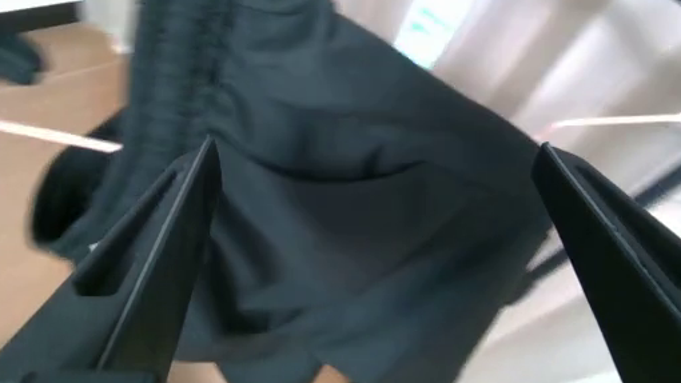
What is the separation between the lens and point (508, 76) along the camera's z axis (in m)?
0.700

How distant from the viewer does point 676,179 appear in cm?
42.8

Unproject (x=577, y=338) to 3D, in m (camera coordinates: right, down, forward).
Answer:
(0.441, 0.274, 0.790)

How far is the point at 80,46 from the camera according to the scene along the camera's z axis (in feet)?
5.171

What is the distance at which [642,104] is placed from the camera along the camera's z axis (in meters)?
0.575

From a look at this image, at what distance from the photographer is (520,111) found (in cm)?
68.8

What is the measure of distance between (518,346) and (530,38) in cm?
63.1

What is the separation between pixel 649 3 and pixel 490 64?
234 millimetres

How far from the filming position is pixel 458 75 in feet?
2.452

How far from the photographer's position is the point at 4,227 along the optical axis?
110.1 cm

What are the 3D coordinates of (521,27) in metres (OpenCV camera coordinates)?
(0.281, -0.255, 0.650)

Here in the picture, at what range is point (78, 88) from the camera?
1468mm

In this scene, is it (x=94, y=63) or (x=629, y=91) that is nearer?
(x=629, y=91)

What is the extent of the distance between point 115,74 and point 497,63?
1427mm

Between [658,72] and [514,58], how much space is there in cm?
20.2

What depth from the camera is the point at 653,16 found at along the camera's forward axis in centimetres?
52.6

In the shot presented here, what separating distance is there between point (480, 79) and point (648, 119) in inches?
10.44

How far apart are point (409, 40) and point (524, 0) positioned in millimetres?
214

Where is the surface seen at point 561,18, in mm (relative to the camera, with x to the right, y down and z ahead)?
(319, -251, 601)

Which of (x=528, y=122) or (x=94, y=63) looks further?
(x=94, y=63)

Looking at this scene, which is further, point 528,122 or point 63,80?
point 63,80
